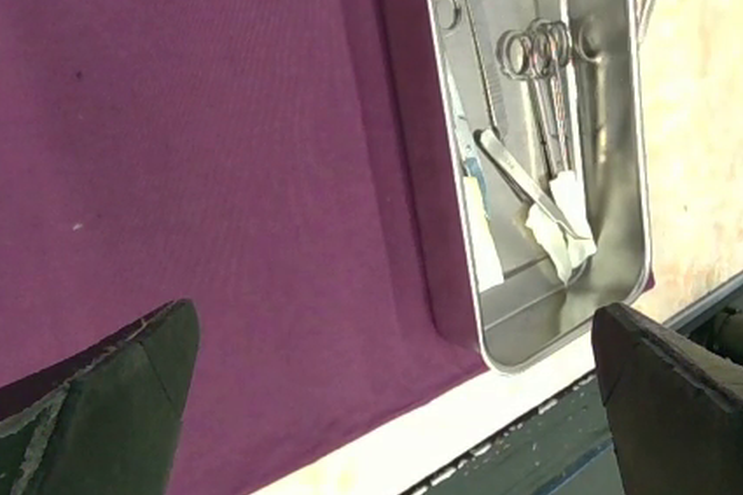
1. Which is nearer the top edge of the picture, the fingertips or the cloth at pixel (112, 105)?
the cloth at pixel (112, 105)
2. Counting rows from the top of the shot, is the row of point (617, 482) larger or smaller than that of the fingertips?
larger
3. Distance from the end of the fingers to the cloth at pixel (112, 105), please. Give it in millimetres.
179mm
